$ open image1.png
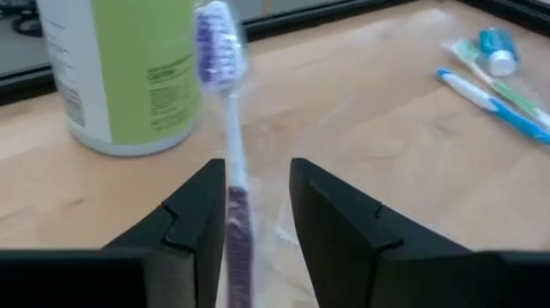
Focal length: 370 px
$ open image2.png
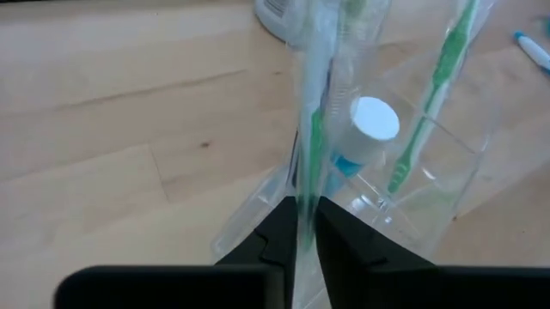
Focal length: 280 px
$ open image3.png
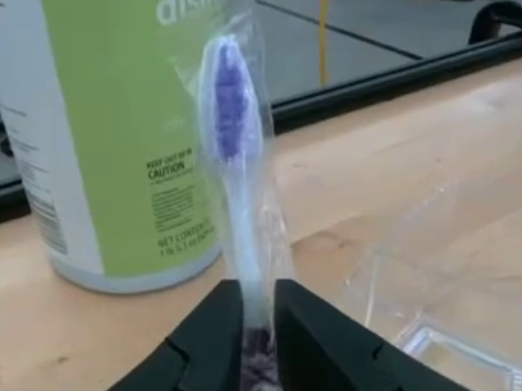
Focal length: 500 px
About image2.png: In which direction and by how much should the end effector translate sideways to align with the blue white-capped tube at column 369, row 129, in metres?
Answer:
right 0.027
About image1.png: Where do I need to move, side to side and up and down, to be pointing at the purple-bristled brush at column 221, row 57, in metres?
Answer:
left 0.010, up 0.030
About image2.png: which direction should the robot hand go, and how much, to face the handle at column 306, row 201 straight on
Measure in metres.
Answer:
right 0.001, up 0.006
